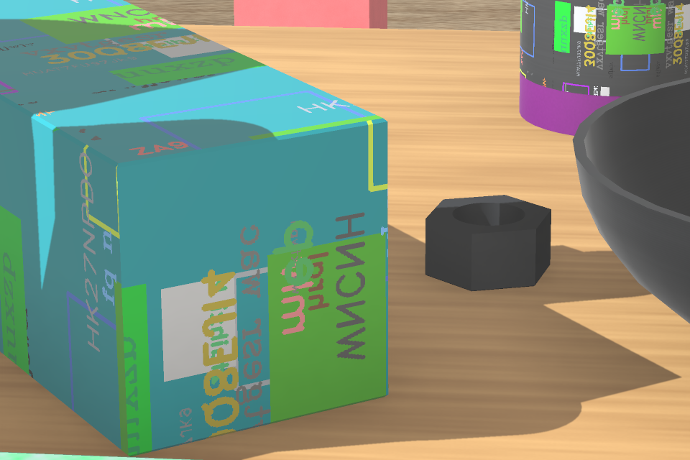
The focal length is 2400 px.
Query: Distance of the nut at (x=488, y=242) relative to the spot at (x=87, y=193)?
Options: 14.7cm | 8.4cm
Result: 14.7cm
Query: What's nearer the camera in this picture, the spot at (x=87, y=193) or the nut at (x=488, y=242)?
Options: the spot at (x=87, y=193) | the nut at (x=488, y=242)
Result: the spot at (x=87, y=193)
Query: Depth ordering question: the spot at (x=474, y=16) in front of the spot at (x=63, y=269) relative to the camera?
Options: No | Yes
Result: No
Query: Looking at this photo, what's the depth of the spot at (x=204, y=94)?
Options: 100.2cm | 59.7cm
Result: 59.7cm
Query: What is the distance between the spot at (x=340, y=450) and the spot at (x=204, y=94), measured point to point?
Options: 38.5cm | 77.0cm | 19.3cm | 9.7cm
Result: 9.7cm
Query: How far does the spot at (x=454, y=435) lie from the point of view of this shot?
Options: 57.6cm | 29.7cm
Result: 57.6cm
